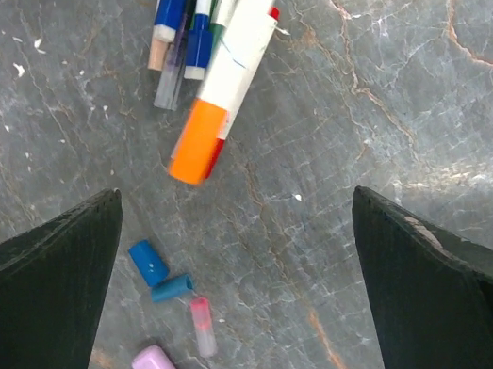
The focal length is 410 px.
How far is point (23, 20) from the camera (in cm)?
30.2
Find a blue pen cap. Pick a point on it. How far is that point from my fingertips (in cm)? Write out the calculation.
Where the fingertips would meet: at (235, 198), depth ≈ 14.9 cm
Blue pen cap: at (153, 268), depth ≈ 28.7 cm
Forward = object depth − fingertip depth = 28.7 − 14.9 = 13.8 cm
Right of the fingertips ≈ -6.0 cm
Down from the fingertips ≈ 6.7 cm
Total distance = √(forward² + right² + down²) = √(13.8² + (-6.0)² + 6.7²) = 16.5 cm
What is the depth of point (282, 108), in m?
0.273
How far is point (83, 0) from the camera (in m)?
0.292
